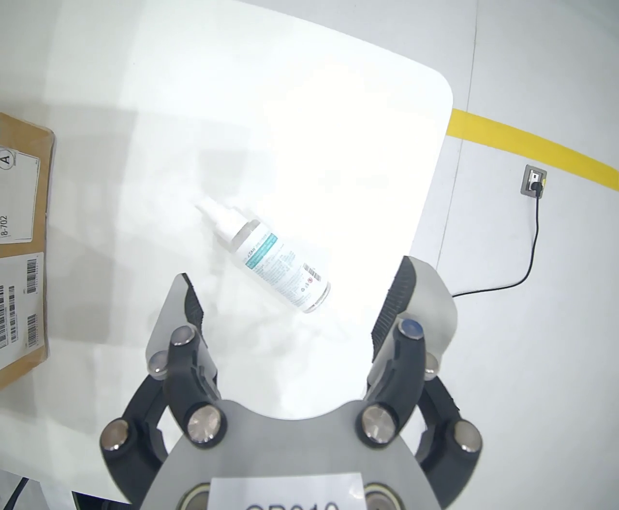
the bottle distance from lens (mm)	200
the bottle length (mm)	140
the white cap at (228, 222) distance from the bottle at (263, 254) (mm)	41
